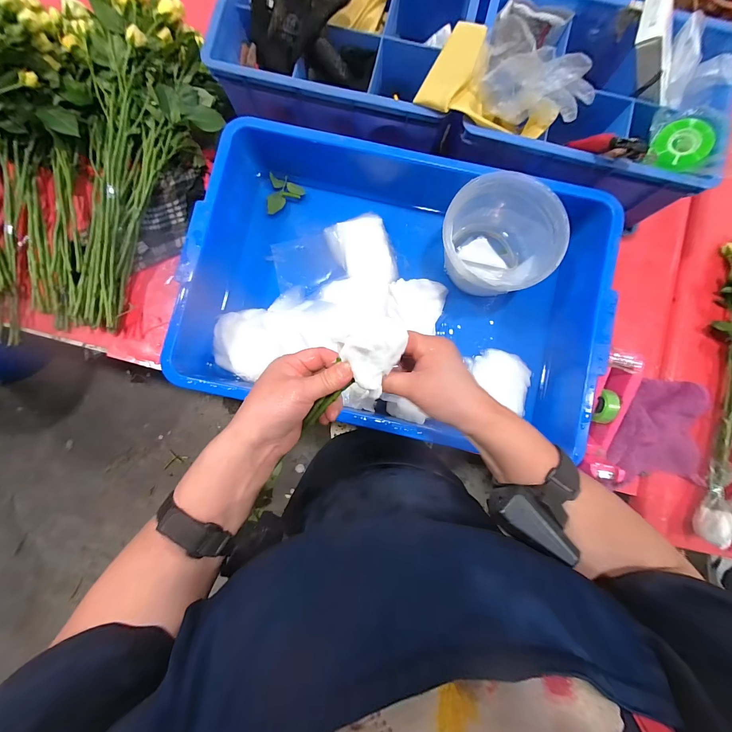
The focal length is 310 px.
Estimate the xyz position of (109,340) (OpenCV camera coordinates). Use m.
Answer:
(-0.448, -0.044, 0.537)

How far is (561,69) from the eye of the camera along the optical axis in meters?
0.417

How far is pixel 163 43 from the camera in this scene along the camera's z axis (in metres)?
0.477

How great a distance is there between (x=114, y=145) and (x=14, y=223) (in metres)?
0.217

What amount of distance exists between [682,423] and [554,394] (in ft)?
0.772

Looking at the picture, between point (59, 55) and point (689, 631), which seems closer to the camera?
point (689, 631)

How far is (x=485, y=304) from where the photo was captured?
539mm

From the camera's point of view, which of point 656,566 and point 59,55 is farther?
point 59,55

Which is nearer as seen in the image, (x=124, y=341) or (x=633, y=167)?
(x=633, y=167)

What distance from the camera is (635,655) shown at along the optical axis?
0.153 metres

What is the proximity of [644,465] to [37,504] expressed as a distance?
2.118 m

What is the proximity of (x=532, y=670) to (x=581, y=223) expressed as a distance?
1.834ft

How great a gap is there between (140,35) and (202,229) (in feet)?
1.022

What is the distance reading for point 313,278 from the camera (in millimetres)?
522

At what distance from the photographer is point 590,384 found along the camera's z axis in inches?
16.29

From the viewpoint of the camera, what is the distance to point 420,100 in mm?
417

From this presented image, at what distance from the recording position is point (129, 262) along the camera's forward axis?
1.724 feet

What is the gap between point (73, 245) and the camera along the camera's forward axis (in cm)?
51.0

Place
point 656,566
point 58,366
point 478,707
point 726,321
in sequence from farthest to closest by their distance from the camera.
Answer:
point 58,366 → point 726,321 → point 656,566 → point 478,707

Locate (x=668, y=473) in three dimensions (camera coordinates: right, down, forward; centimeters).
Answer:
(50.9, 18.1, 51.7)

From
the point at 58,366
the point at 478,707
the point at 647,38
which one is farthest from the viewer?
the point at 58,366

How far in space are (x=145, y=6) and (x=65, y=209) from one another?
33.1cm

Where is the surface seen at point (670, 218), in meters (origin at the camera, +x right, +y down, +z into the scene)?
(0.560, -0.272, 0.565)
